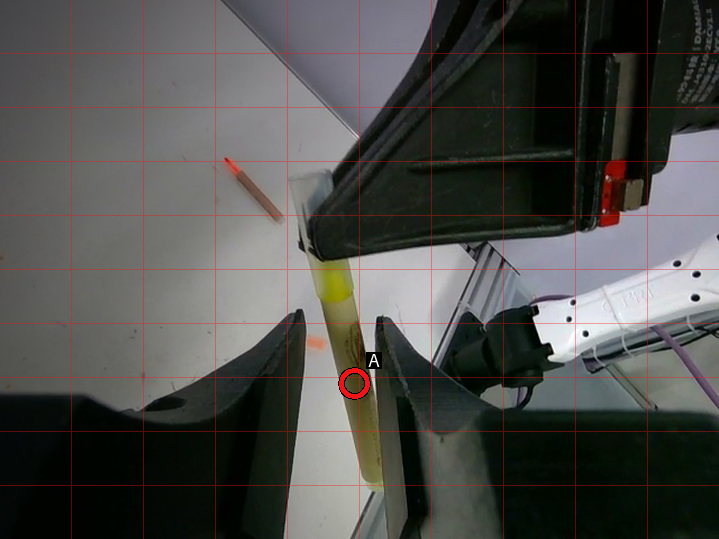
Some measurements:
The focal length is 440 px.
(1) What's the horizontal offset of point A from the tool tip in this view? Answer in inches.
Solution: right: 0.2 inches
